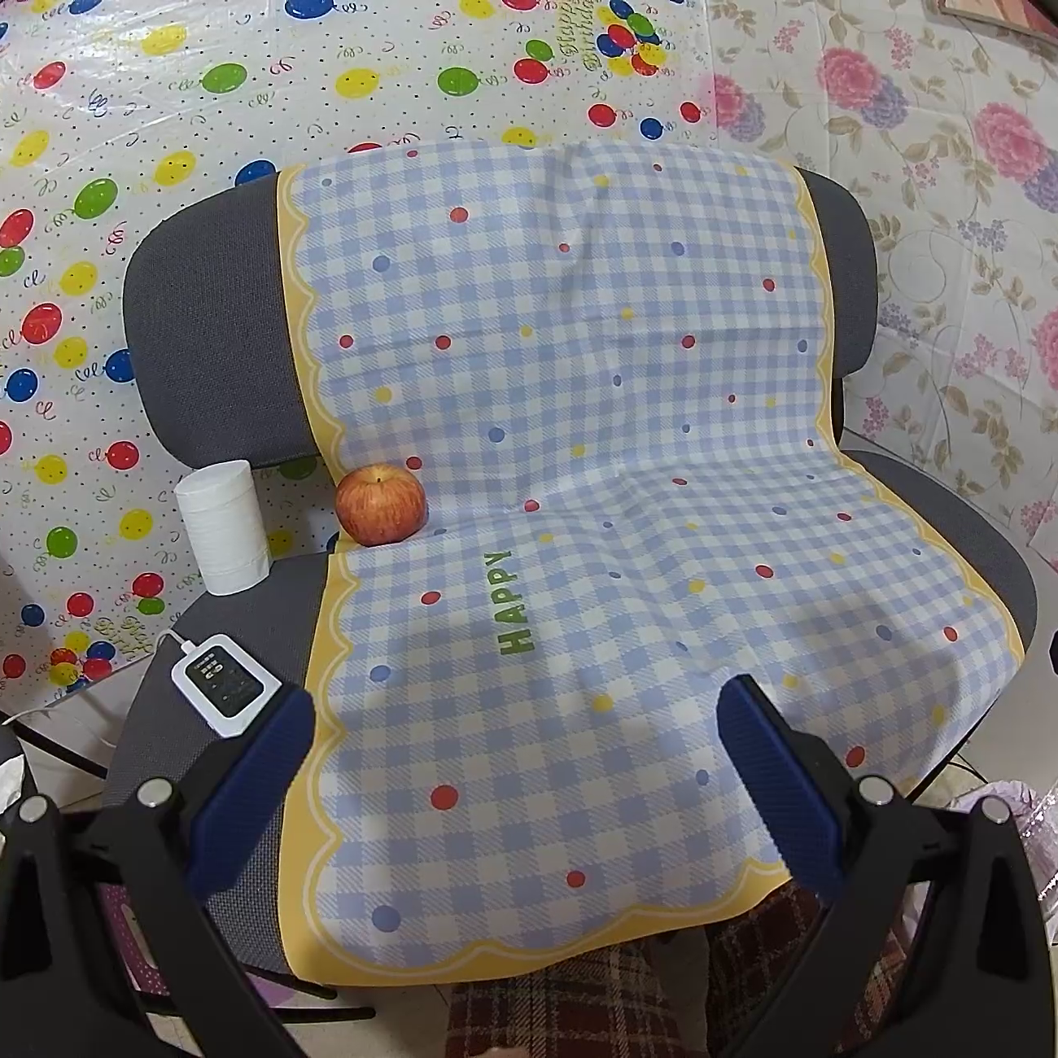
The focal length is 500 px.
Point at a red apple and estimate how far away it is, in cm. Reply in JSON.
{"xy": [381, 505], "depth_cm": 41.6}
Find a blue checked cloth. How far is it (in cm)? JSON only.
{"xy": [598, 489], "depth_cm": 49.7}
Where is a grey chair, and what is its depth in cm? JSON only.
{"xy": [207, 325], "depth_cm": 35.0}
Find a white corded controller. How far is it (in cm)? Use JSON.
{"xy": [223, 688], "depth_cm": 29.3}
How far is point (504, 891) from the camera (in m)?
0.20
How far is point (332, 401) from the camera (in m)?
0.41
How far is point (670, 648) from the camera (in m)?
0.29
